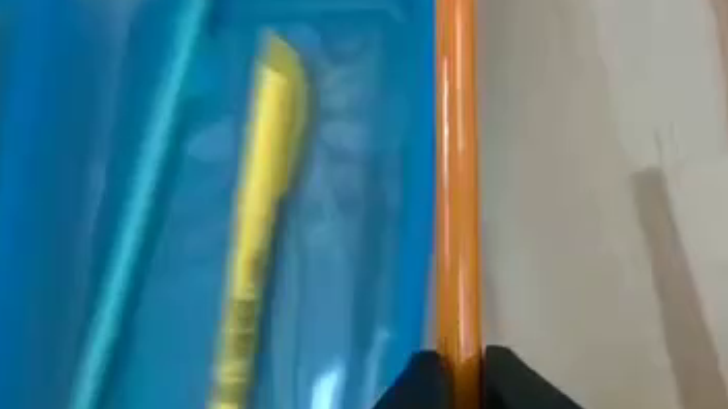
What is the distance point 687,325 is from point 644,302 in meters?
0.013

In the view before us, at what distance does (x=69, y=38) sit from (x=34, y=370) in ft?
0.381

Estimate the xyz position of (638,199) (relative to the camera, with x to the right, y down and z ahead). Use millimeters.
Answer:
(79, -1, 190)

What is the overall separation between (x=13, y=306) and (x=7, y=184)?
1.57 inches

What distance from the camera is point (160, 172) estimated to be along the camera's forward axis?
0.243 metres

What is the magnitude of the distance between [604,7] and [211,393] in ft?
0.572

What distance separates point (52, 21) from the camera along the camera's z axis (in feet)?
0.789

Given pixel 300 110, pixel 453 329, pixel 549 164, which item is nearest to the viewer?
pixel 453 329

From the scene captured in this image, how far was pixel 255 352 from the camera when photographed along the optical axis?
21.6 centimetres

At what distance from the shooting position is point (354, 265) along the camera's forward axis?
214mm

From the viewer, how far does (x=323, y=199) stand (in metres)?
0.222

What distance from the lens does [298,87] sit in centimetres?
22.7

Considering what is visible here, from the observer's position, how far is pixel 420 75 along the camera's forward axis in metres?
0.220

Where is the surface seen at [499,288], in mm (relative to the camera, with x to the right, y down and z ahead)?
(41, 25, 197)

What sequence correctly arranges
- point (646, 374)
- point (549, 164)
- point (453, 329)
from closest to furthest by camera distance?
point (453, 329) → point (646, 374) → point (549, 164)

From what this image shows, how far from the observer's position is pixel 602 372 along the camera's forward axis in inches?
7.19

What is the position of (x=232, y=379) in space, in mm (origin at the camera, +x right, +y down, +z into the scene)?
(-41, 56, 210)

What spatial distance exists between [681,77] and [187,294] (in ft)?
0.561

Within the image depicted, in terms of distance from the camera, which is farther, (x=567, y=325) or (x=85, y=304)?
(x=85, y=304)

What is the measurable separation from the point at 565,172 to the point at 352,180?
6.7 cm

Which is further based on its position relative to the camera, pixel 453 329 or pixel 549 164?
pixel 549 164

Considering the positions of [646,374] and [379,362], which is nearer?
[646,374]

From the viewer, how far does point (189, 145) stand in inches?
9.56
